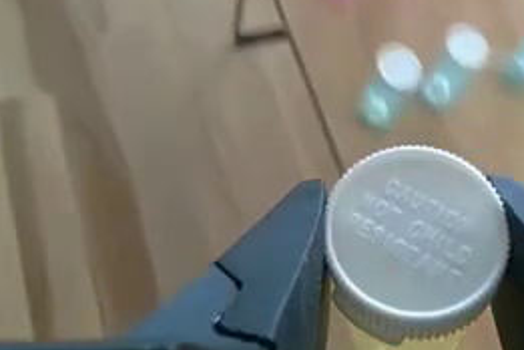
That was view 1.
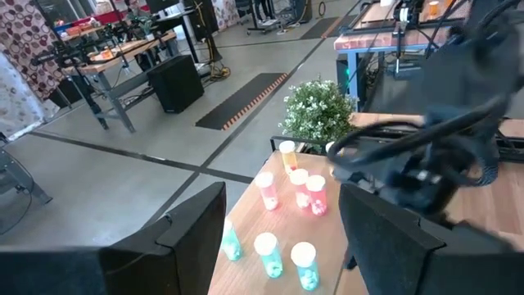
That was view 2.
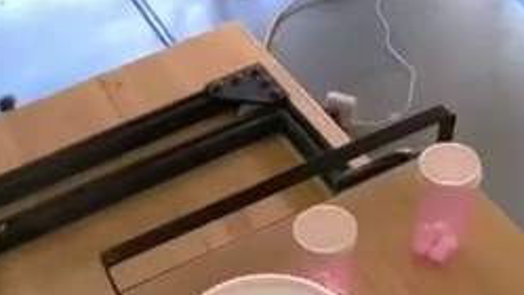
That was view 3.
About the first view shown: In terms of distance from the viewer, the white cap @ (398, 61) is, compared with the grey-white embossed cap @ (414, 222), farther.
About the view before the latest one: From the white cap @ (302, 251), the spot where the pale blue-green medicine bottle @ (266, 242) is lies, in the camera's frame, 0.041 meters left, 0.002 meters up and 0.021 meters forward.
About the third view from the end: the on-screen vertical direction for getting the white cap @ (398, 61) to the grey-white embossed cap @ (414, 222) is down
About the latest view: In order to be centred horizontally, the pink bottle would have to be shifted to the left.
